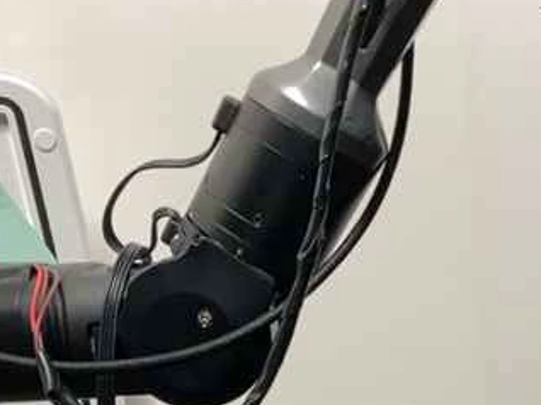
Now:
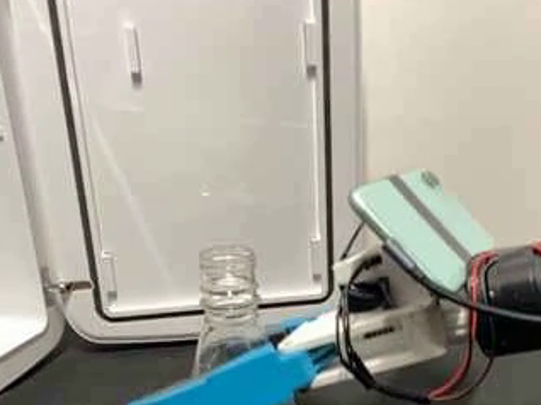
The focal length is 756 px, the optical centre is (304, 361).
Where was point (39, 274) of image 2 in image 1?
out of view
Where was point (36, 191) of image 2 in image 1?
out of view
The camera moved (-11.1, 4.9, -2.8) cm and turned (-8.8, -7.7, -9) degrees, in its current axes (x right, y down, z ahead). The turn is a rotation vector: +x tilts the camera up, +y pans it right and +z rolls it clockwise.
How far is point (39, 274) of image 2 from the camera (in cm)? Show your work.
In image 1: out of view, so can't triangulate
Estimated depth ≈ 63.9 cm
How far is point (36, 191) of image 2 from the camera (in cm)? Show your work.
In image 1: out of view, so can't triangulate
Estimated depth ≈ 62.3 cm
